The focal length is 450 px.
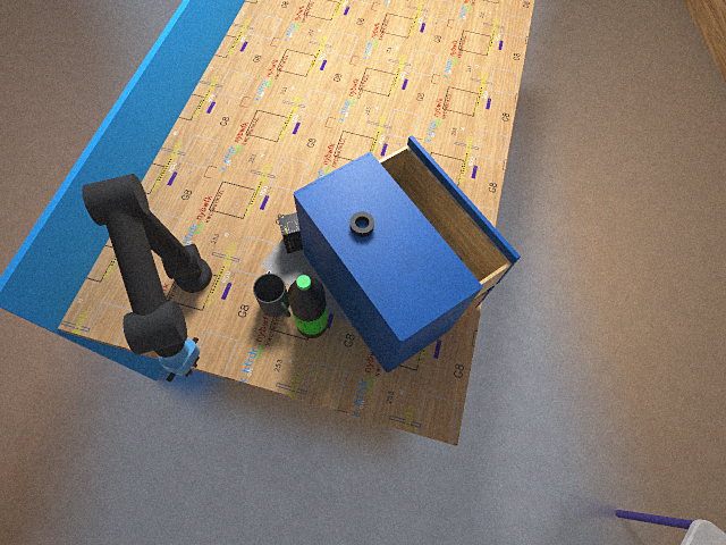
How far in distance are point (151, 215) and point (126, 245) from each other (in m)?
0.141

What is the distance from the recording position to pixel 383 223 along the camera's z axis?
40.70 inches

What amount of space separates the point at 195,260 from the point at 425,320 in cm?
64.0

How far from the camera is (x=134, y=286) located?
0.792m

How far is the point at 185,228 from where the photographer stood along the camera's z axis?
4.534 feet

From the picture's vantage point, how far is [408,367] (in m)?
1.237

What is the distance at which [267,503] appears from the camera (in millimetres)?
1743

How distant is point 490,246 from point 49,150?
2413 mm

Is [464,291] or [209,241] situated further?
[209,241]

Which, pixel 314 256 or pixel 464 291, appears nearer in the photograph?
pixel 464 291

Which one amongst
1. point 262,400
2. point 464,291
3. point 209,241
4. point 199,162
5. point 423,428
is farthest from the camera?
point 262,400

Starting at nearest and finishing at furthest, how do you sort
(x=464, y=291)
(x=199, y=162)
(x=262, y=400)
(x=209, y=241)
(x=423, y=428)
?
(x=464, y=291)
(x=423, y=428)
(x=209, y=241)
(x=199, y=162)
(x=262, y=400)

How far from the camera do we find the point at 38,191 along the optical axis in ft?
7.420

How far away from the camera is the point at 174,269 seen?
3.885 ft

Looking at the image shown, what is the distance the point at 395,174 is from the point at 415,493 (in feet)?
4.160

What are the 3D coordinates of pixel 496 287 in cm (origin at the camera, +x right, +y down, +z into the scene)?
(63.7, 7.3, 214.8)

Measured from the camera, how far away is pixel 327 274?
1.211 m

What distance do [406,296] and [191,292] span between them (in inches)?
26.52

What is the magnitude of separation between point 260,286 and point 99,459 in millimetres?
1168

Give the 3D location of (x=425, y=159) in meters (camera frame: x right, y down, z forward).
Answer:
(0.159, -0.285, 1.133)

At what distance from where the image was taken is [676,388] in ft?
6.517

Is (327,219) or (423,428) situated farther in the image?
(423,428)

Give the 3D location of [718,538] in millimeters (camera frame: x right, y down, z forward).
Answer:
(1065, 797, 1346)
